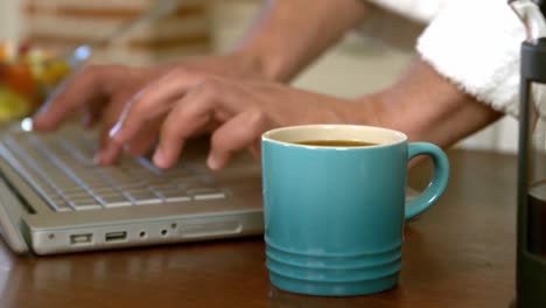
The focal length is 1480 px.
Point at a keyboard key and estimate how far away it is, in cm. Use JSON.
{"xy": [207, 194], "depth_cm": 100.5}
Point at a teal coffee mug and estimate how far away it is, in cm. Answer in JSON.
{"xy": [341, 207], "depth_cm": 83.9}
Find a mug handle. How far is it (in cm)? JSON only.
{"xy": [435, 180], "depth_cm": 89.3}
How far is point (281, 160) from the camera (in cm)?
84.7
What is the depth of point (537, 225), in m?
0.80
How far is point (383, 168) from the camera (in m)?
0.84
